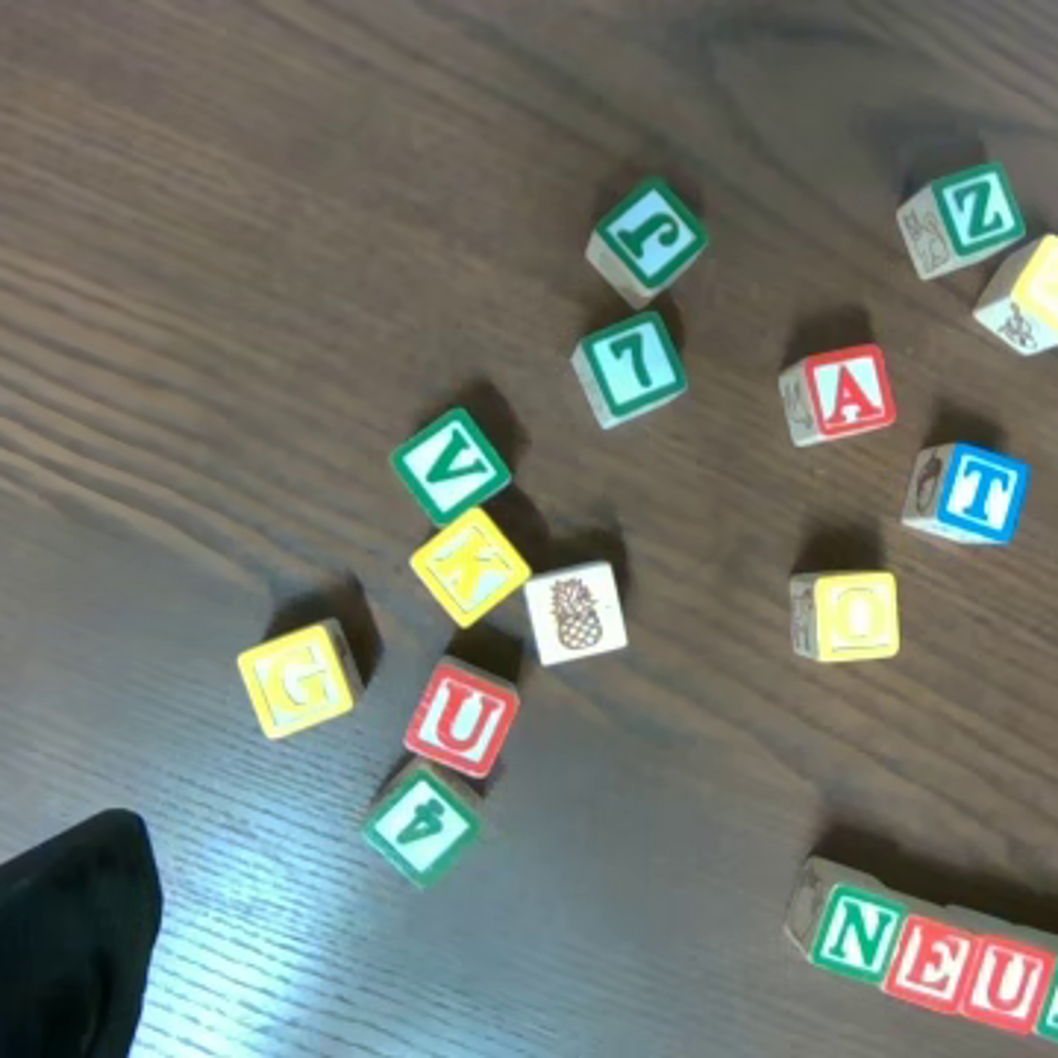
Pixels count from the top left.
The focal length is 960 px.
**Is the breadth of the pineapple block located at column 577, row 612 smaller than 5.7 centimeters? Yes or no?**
yes

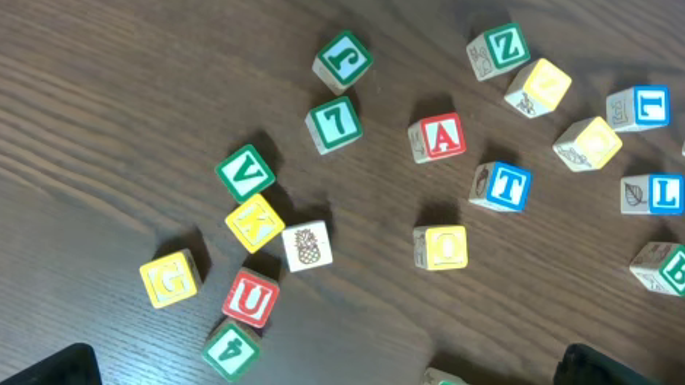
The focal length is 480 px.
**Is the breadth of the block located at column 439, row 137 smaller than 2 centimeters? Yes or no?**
no

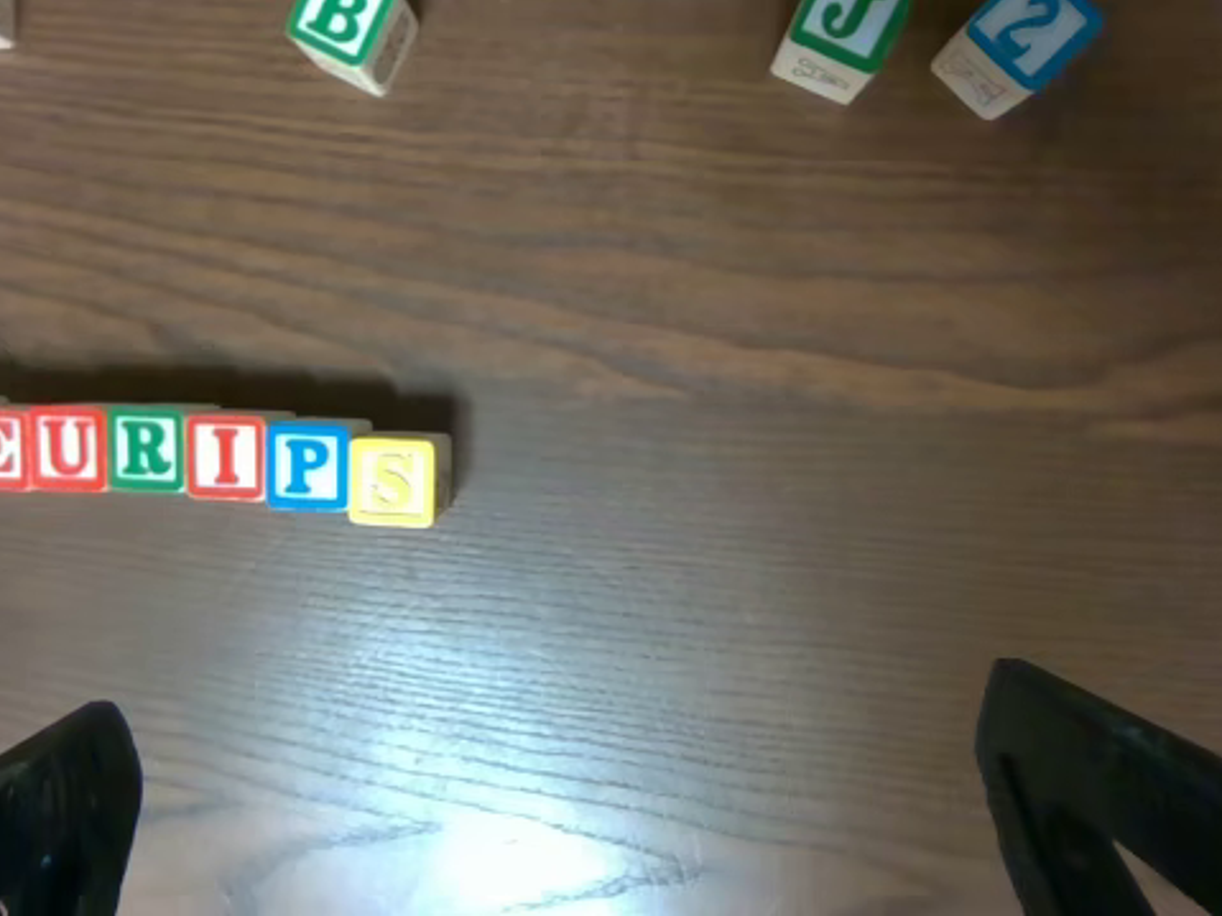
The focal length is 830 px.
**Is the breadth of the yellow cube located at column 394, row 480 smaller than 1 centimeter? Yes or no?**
no

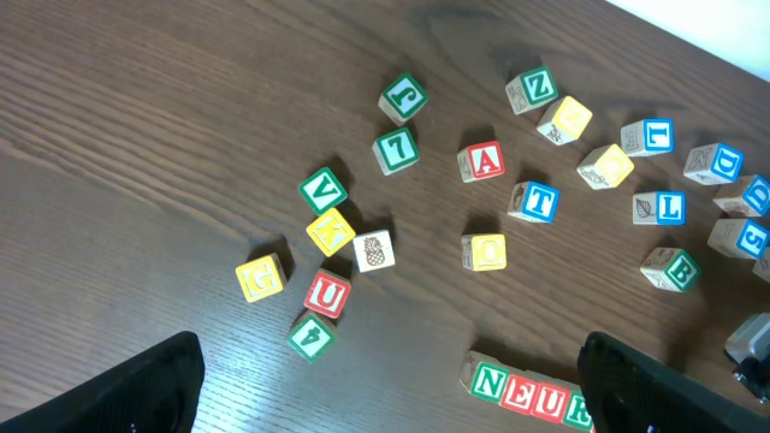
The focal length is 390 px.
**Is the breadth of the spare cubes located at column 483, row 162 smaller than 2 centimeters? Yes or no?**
no

